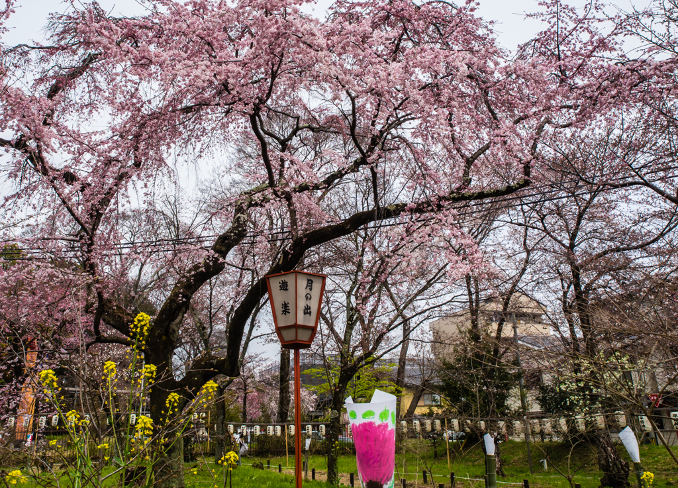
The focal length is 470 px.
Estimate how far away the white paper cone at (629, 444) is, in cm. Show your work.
Opposite edges: (622, 430), (639, 462)
Physical span: about 30.0 cm
Span in the image = sqrt((639 - 622)^2 + (462 - 430)^2) = 36 px
Depth = focal length * physical span / span in the image = 470 * 30.0 / 36 = 391.7 cm
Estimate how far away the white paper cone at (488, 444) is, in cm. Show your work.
Opposite edges: (487, 433), (491, 455)
Physical span: about 21.0 cm
Span in the image = sqrt((491 - 487)^2 + (455 - 433)^2) = 22 px
Depth = focal length * physical span / span in the image = 470 * 21.0 / 22 = 448.6 cm
